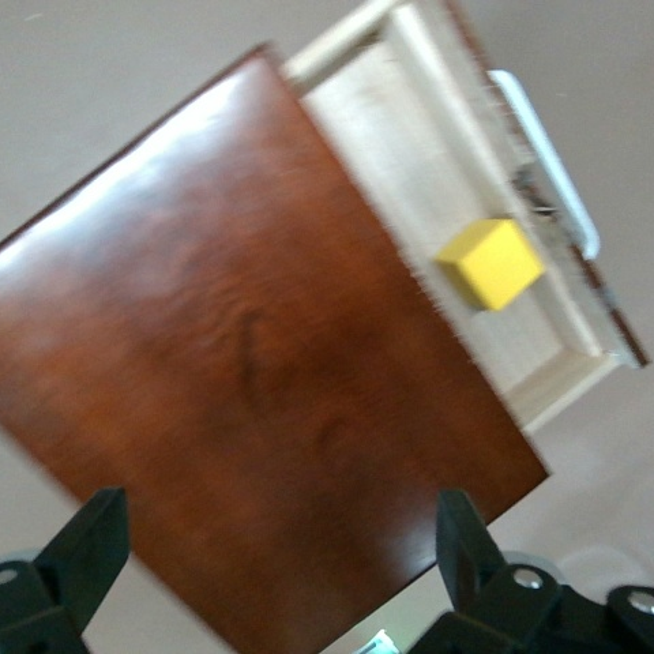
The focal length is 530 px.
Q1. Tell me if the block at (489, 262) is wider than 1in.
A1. yes

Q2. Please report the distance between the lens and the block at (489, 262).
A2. 0.385m

